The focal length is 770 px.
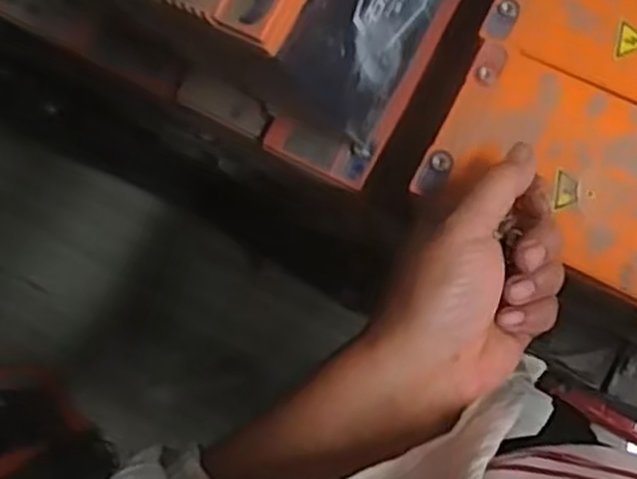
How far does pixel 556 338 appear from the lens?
0.59m

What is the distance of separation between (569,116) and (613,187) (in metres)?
0.05

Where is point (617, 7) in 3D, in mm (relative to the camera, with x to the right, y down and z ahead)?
(170, -132, 409)

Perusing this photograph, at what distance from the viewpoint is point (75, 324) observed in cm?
163.4

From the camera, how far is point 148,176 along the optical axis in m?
1.44

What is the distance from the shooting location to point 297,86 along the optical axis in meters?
0.38

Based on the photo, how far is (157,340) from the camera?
1490 mm

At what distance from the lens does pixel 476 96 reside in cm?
41.8

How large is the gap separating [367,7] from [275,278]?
3.426 ft

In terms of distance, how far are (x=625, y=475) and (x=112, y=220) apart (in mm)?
1366

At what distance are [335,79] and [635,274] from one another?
0.618 ft

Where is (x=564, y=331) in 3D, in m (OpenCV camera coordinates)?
(0.193, 0.072, 0.589)

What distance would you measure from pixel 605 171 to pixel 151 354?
1195 millimetres

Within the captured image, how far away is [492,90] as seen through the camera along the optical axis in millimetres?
417

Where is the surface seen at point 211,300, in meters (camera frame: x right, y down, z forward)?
(-0.181, 0.104, 1.453)

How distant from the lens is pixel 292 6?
336 millimetres

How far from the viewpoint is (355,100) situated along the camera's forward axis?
0.44 metres
